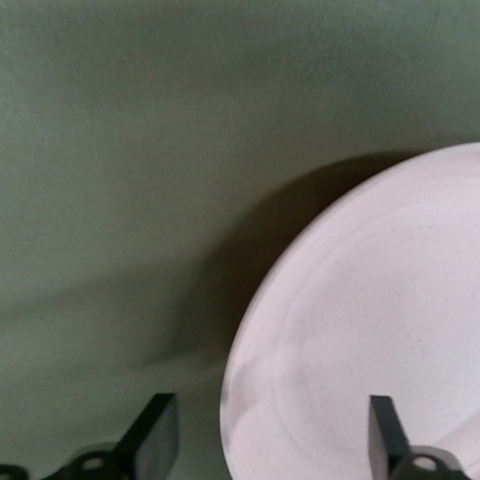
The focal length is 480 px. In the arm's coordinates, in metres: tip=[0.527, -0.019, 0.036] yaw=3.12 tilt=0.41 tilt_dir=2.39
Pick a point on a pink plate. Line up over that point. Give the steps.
Pink plate: at (462, 287)
Spot straight below the gripper: (254, 388)
Error right in the picture ≈ 0.103 m
Error up in the picture ≈ 0.023 m
Picture right, in the arm's axes = (cos(yaw), sin(yaw)) = (cos(3.12), sin(3.12)) = (-1.000, 0.022)
Picture up, in the arm's axes = (-sin(yaw), cos(yaw)) = (-0.022, -1.000)
Move = error right × picture right + error up × picture up = 0.103 × (-1.000, 0.022) + 0.023 × (-0.022, -1.000) = (-0.104, -0.021) m
Goal = tip + move = (0.527, -0.019) + (-0.104, -0.021) = (0.423, -0.040) m
Distance to move = √((-0.104)² + (-0.021)²) = 0.106 m
Already lined up (within 0.02 m)? 0.106 ≥ 0.02, so no
